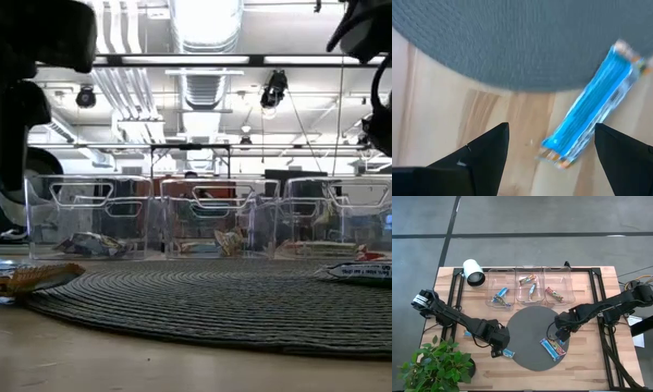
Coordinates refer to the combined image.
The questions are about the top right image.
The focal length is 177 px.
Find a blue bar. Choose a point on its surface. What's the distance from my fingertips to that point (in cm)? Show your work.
Where the fingertips would meet: at (552, 130), depth ~ 11.0 cm
Blue bar: at (591, 106), depth ~ 16.9 cm
Forward = object depth - fingertip depth = 16.9 - 11.0 = 5.9 cm
Right of the fingertips ~ 4.3 cm
Down from the fingertips ~ -1.3 cm
Straight-line distance = sqrt(forward**2 + right**2 + down**2) = sqrt(5.9**2 + 4.3**2 + (-1.3)**2) = 7.4 cm
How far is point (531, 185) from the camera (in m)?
0.189
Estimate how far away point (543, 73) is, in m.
0.173
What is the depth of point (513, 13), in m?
0.163
